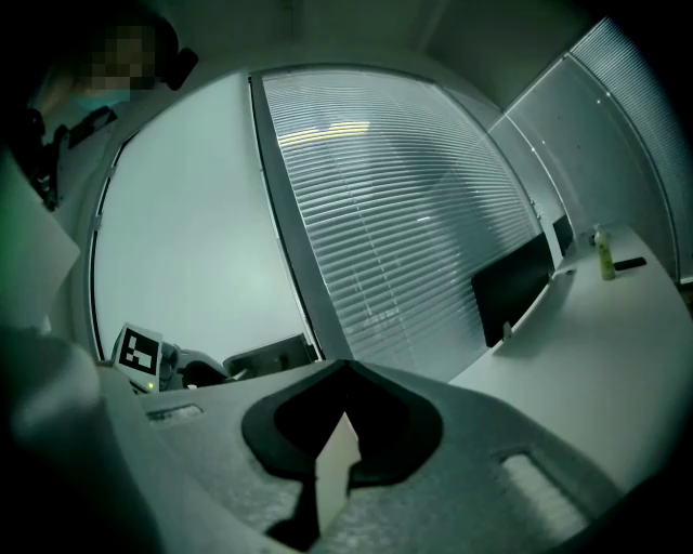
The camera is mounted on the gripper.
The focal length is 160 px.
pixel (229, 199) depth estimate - 34.8 cm
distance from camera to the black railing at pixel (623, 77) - not in the image
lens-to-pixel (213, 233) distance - 33.2 cm
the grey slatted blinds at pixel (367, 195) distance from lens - 41.2 cm
